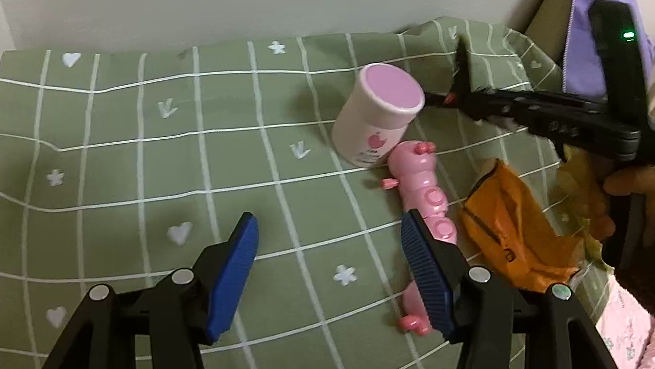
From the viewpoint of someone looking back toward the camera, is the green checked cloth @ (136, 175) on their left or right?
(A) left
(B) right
(B) right
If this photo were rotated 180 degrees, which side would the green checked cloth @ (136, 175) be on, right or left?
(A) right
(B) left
(A) right
